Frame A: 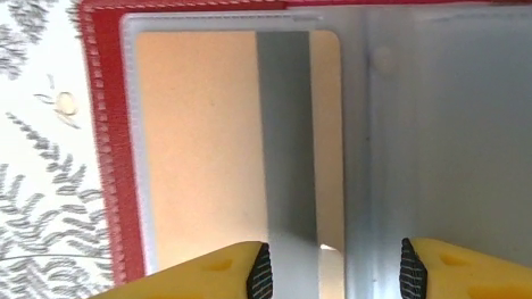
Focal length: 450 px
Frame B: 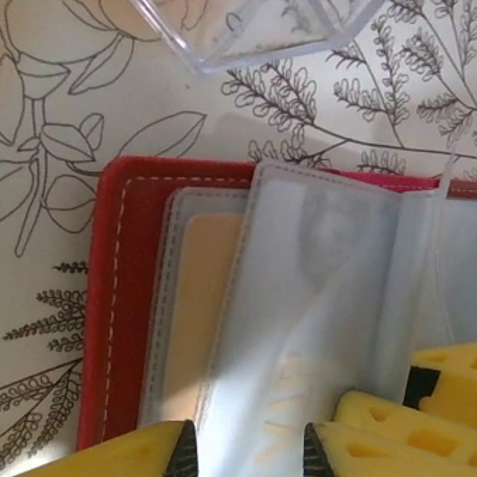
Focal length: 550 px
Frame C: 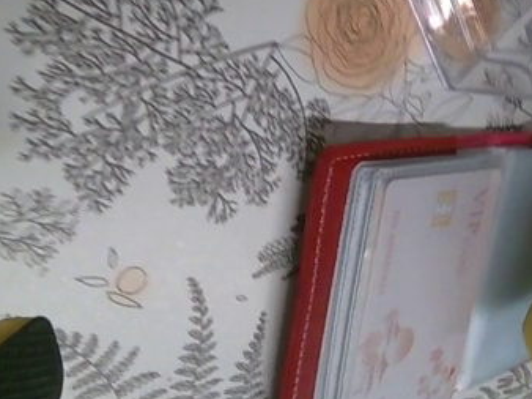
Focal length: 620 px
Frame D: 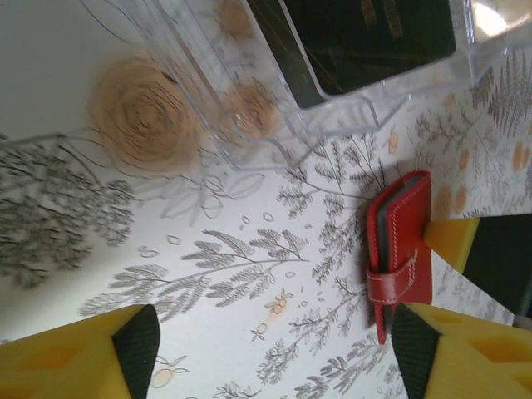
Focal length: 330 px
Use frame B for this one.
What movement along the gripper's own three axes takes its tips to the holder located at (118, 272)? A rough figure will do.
0.02 m to the left, 0.03 m up, 0.01 m forward

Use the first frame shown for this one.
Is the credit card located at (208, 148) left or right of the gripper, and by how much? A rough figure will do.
0.03 m to the left

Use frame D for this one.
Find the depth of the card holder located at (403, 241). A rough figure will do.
about 0.20 m

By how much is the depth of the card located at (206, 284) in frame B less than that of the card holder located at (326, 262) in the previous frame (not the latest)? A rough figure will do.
0.07 m

